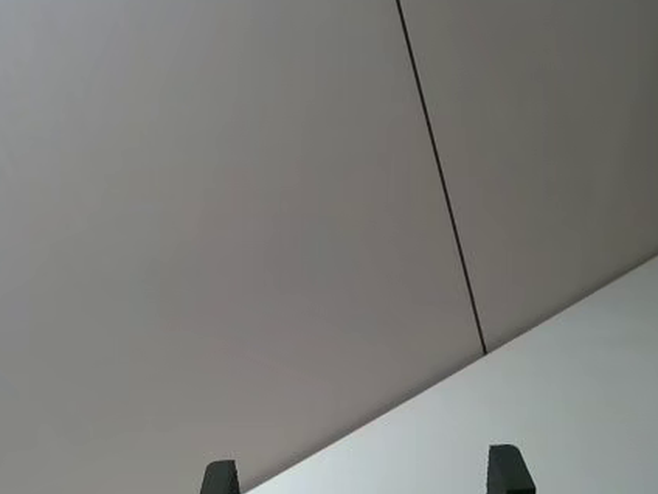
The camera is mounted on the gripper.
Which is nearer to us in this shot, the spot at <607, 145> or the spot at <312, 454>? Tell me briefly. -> I'd say the spot at <312, 454>.
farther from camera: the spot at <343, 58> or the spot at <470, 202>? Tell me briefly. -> The more distant is the spot at <470, 202>.
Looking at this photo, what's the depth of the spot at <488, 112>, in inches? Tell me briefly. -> About 24.9 inches.
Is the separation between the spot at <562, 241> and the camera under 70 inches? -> yep
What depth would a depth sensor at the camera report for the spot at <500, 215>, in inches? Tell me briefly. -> Close to 25.9 inches.
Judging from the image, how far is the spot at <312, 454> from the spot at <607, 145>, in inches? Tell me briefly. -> Roughly 19.0 inches.
